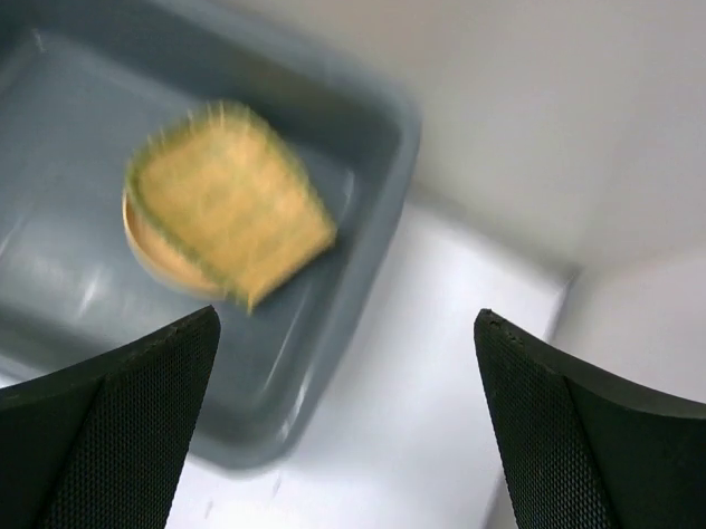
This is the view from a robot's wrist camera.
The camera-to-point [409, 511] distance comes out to 482 mm.
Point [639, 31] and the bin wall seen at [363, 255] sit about 254 mm from each other.
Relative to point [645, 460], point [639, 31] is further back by 219 mm.
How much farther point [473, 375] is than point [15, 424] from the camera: 467 mm.
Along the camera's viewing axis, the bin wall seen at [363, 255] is 389 mm out.
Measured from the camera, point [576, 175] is 425 mm away.
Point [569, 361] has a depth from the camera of 96 mm.
